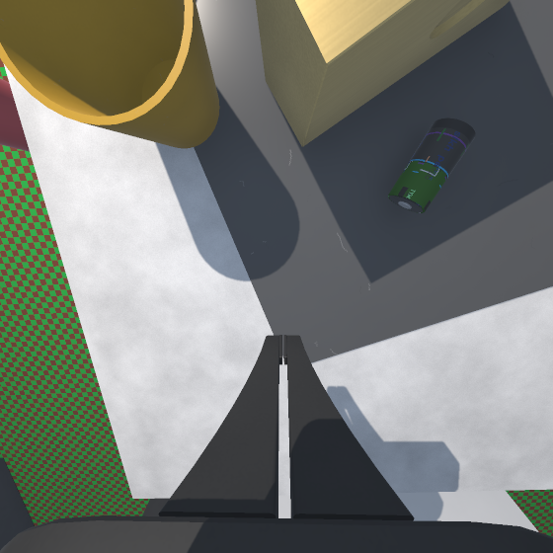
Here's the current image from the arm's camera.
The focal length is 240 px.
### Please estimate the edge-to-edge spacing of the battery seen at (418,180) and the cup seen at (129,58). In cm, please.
~12.3 cm

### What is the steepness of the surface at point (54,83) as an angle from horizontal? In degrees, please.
~82°

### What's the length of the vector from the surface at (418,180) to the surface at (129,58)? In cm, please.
~18.6 cm

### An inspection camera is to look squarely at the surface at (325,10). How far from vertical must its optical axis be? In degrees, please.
~0°

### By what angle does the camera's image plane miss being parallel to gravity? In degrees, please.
~75°

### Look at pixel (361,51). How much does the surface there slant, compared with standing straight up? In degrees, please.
~0°

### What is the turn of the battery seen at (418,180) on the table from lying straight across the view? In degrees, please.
~62°

